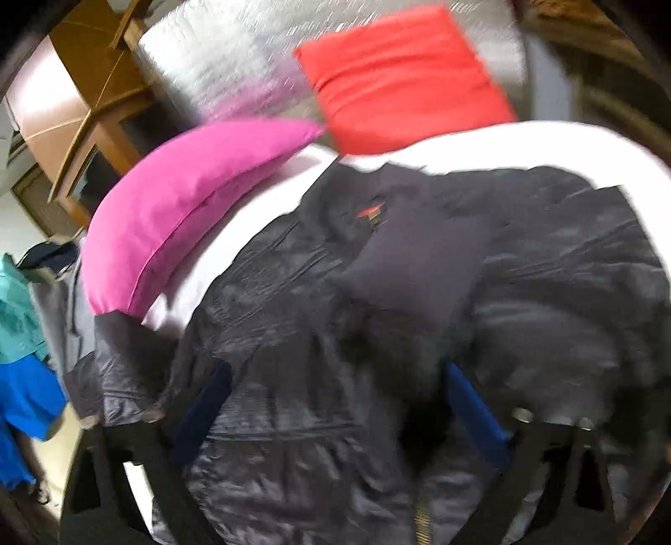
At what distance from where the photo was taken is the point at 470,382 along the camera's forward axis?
84 millimetres

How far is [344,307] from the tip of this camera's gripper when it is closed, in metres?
0.066

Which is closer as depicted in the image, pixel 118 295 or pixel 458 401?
pixel 458 401

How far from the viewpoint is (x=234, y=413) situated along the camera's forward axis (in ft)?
0.581

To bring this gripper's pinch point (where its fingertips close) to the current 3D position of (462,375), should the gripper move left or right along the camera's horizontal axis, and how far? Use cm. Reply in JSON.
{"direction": "right", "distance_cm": 5.1}

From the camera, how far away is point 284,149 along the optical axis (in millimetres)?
270

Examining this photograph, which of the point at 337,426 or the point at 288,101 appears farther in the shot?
the point at 288,101

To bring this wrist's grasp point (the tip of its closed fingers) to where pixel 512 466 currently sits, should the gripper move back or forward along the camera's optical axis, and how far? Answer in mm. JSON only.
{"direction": "back", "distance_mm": 88}

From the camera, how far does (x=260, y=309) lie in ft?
0.768

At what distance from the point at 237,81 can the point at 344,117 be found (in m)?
0.364

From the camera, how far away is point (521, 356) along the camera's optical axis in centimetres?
12.0

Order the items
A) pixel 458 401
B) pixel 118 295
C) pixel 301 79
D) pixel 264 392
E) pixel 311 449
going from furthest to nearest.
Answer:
pixel 301 79
pixel 118 295
pixel 264 392
pixel 311 449
pixel 458 401

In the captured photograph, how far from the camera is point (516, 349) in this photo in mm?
123

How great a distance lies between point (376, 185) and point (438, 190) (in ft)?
0.257

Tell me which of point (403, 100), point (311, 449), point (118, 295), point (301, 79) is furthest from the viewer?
point (301, 79)

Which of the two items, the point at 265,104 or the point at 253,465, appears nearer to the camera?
the point at 253,465

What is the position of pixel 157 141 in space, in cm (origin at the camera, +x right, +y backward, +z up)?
(-49.0, -50.1, 39.8)

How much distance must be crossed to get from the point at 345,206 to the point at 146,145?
0.622 metres

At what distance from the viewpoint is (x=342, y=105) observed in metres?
0.431

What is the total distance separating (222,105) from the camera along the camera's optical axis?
1.802ft

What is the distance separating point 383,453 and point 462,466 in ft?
0.150

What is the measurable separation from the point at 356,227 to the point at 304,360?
13.6 cm

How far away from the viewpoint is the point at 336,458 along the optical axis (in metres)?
0.131

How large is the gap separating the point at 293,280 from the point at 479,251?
16.2 centimetres

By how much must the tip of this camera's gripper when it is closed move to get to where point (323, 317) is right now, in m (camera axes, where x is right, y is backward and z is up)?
(-0.009, -0.067, 0.011)

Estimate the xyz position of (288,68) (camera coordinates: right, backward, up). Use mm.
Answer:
(-123, -485, 568)

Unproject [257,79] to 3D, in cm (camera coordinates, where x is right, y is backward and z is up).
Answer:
(-21.0, -50.1, 55.6)
